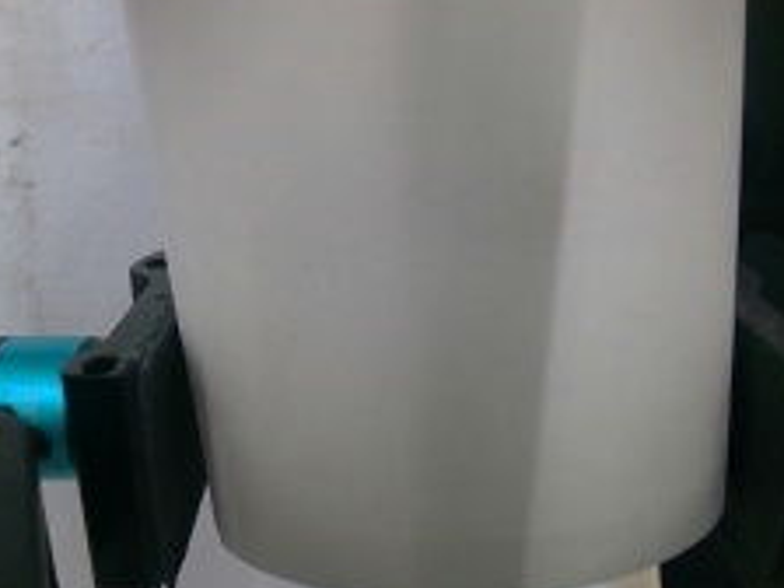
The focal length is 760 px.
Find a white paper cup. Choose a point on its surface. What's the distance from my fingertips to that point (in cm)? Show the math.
Where the fingertips would meet: at (432, 340), depth ≈ 11.4 cm
White paper cup: at (449, 222), depth ≈ 6.6 cm
Ahead = object depth − fingertip depth = 6.6 − 11.4 = -4.8 cm
Right of the fingertips ≈ -0.3 cm
Down from the fingertips ≈ -1.3 cm
Total distance = √(ahead² + right² + down²) = √((-4.8)² + (-0.3)² + (-1.3)²) = 5.0 cm
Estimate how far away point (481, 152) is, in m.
0.064
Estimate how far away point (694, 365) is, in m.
0.075
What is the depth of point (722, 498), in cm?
8.3
